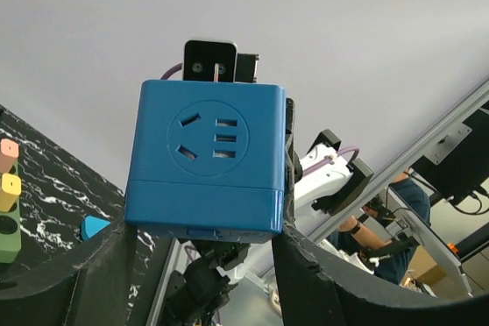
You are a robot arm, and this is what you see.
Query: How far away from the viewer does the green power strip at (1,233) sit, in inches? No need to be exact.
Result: Roughly 20 in.
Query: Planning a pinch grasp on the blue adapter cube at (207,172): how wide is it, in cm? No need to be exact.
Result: Roughly 6 cm.
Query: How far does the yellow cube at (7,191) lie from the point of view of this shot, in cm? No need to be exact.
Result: Roughly 51 cm.
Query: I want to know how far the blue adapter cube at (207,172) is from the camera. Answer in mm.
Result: Roughly 128 mm.
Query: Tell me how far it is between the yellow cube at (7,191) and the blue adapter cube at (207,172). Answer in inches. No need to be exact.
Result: Roughly 19 in.
